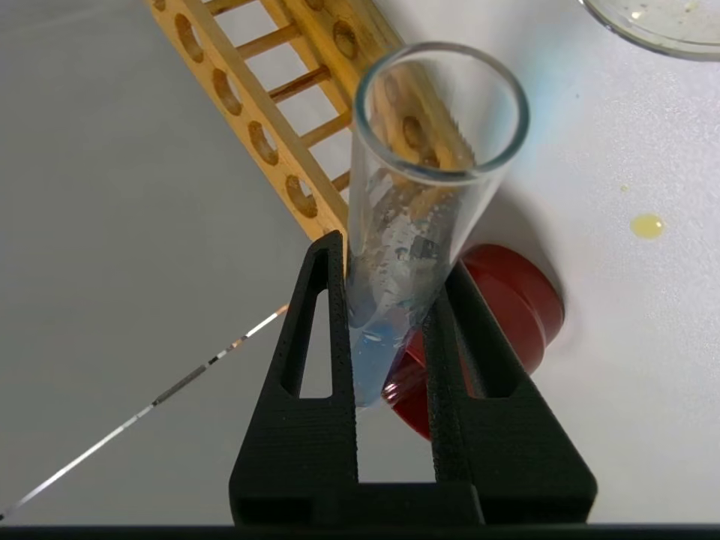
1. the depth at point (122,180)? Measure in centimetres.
roughly 38.8 centimetres
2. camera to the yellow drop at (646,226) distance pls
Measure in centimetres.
roughly 20.3 centimetres
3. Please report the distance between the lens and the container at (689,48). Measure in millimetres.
roughly 122 millimetres
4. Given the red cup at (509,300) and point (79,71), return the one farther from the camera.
point (79,71)
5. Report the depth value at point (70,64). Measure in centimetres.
roughly 38.6 centimetres
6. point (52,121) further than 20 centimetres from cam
yes
